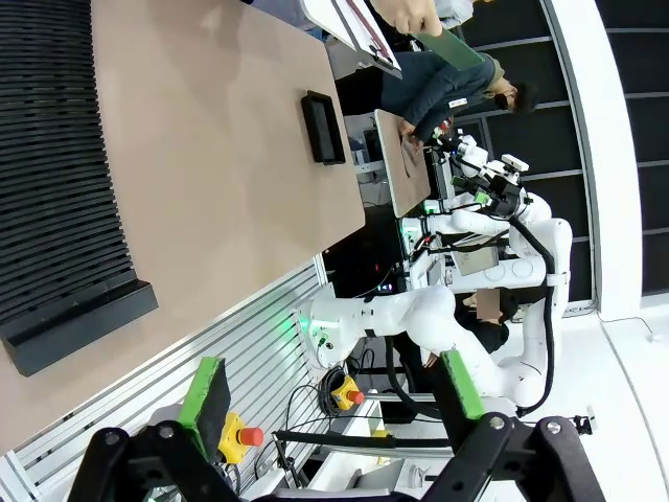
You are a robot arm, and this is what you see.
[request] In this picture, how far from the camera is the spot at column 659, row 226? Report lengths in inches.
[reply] 138.4in
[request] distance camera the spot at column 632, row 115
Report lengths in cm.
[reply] 327.7cm
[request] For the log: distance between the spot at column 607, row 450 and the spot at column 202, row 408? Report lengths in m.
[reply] 3.436m
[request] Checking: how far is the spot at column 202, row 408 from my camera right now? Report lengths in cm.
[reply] 10.8cm
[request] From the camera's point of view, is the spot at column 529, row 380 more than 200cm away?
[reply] Nope
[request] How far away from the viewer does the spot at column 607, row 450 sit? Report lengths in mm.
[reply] 2204mm
